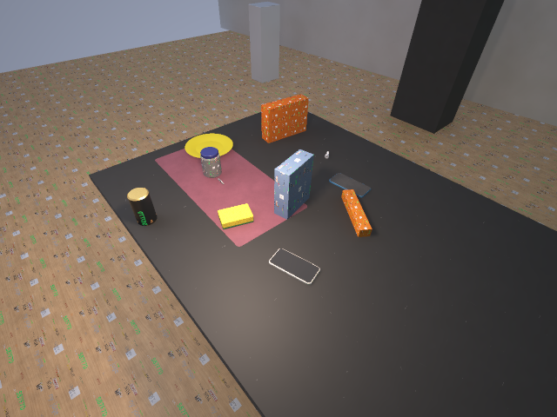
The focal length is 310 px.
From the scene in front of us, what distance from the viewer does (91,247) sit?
187.7cm

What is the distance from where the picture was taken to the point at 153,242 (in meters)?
1.011

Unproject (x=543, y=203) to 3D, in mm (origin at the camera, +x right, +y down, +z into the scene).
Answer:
(1907, -34, 2241)

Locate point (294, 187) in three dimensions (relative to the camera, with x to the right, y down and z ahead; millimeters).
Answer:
(53, -71, 1034)

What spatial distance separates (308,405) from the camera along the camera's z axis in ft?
2.219

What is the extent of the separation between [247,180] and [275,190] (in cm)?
25.1

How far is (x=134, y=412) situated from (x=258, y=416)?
1.641 feet

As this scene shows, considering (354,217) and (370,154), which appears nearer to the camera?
(354,217)

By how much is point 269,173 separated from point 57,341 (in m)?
1.265

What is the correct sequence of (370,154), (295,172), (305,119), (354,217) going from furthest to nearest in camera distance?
(305,119), (370,154), (354,217), (295,172)

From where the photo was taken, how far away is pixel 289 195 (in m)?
1.028

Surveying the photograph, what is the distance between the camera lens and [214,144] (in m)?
1.454

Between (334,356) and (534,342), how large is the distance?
1.683 ft

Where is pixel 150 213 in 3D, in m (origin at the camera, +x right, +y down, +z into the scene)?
(-0.429, 0.016, 1.039)

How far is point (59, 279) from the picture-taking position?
1706mm

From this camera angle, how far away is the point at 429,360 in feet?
2.463

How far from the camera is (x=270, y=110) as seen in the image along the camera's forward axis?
1.373 m

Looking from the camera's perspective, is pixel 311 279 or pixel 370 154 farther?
pixel 370 154

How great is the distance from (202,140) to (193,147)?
0.068 meters

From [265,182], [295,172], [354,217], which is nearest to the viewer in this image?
[295,172]

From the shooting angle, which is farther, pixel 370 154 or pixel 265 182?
pixel 370 154

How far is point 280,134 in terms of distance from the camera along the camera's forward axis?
1488mm

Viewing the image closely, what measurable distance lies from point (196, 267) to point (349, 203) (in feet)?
1.855
